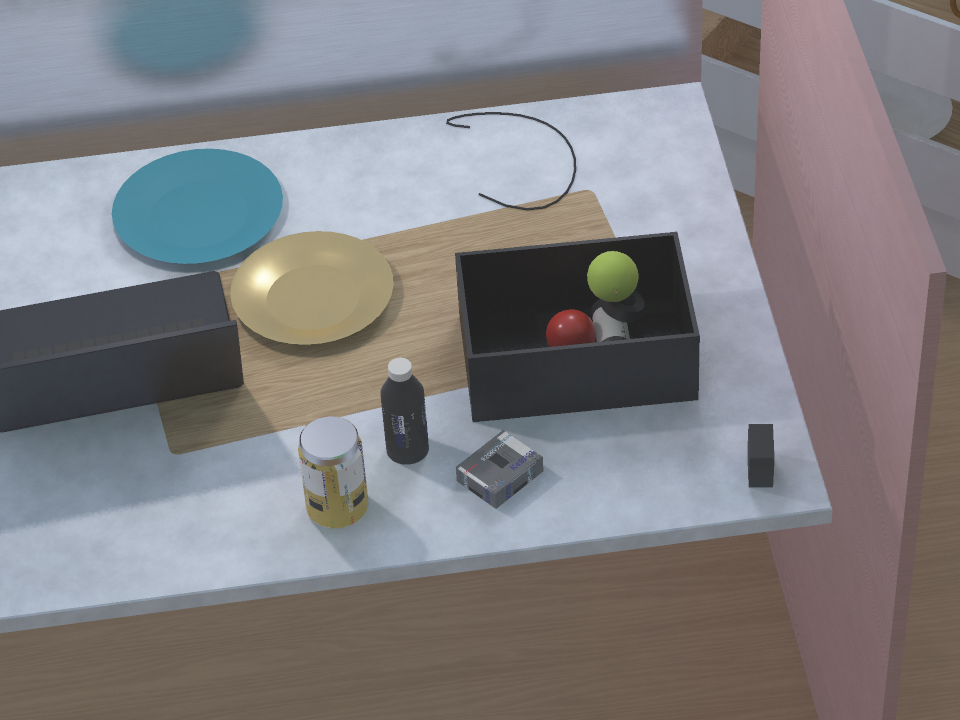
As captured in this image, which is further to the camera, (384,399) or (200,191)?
(200,191)

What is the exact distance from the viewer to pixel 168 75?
3811mm

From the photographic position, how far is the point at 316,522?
329.7 cm

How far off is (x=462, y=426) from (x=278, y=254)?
41.7 centimetres

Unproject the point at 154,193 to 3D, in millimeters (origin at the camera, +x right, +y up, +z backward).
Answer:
(-471, 241, -3755)

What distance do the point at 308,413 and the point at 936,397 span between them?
153.9cm

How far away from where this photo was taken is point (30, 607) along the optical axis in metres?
3.231

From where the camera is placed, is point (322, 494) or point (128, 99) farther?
point (128, 99)

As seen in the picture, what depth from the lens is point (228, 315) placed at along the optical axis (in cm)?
356.6

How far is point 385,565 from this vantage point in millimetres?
3252

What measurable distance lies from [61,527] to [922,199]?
70.48 inches

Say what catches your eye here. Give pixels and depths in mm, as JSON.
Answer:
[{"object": "plate", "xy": [197, 206], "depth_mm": 3736}]

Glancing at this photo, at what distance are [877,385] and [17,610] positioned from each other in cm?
113.1

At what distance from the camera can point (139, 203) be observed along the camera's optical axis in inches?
147.14

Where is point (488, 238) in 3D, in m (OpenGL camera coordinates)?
(0.012, 0.172, -3.666)

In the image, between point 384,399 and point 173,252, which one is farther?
point 173,252

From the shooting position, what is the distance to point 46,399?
337.3cm

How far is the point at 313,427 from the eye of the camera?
3.242 metres
